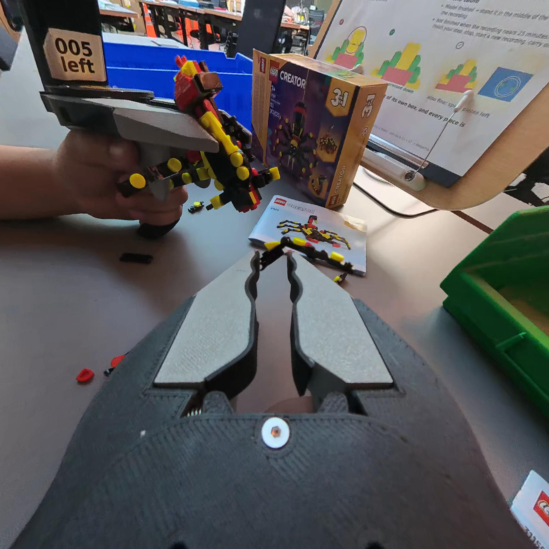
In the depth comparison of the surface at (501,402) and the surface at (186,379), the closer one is the surface at (186,379).
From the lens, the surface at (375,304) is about 227mm away.
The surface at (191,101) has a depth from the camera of 128mm.
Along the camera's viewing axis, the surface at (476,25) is 234mm out.
